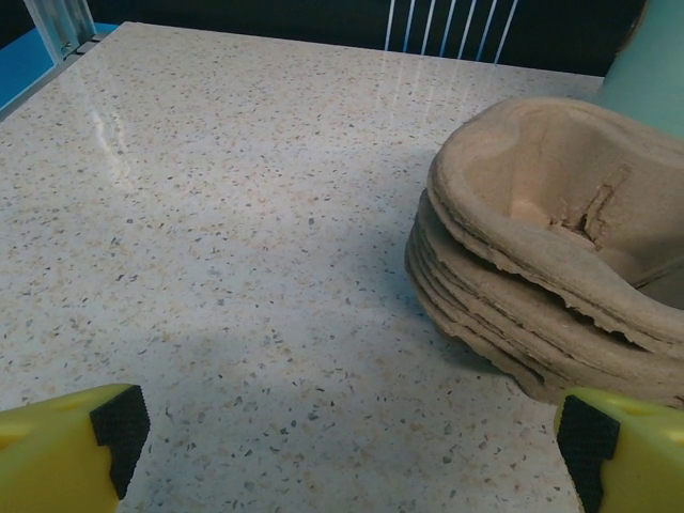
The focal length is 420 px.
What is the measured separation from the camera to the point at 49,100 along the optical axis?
0.301m

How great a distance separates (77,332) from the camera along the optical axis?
180mm

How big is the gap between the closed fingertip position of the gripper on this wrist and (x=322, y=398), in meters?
0.079

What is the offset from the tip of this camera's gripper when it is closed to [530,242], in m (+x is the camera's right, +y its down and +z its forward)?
(0.049, -0.038, 0.018)

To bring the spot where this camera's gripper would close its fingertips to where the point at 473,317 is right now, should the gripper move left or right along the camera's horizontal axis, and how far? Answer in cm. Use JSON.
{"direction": "right", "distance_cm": 4.1}

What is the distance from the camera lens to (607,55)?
1.316 ft

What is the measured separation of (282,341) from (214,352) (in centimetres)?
2.9

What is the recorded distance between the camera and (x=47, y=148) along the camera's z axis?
265 millimetres

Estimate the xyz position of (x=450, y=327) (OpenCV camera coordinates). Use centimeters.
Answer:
(3.8, 2.5, 14.6)

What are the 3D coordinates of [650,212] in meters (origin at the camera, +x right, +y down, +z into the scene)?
(0.121, -0.017, 0.161)

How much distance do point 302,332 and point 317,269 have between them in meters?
0.037

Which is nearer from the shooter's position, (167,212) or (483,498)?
(483,498)

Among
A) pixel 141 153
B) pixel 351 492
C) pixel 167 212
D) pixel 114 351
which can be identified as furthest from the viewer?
pixel 141 153

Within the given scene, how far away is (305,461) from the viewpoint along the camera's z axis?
0.499 ft

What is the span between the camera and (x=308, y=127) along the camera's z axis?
0.982 ft

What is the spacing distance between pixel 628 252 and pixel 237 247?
179 millimetres

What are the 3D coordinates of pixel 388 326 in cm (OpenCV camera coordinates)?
(2.2, 3.3, 19.3)

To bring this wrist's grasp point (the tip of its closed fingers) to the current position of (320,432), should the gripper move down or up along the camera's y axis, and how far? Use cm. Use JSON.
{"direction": "down", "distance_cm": 3.4}

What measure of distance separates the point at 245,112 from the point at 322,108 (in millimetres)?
58

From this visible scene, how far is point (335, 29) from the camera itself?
40.9cm

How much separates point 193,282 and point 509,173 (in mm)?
150

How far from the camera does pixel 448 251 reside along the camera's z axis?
0.433ft

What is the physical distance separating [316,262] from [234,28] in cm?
32.5

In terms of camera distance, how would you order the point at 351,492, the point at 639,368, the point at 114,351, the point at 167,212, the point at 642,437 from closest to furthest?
the point at 642,437 → the point at 639,368 → the point at 351,492 → the point at 114,351 → the point at 167,212

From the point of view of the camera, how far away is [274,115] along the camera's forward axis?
307mm

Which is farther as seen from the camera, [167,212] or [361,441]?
[167,212]

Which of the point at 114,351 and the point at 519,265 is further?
the point at 114,351
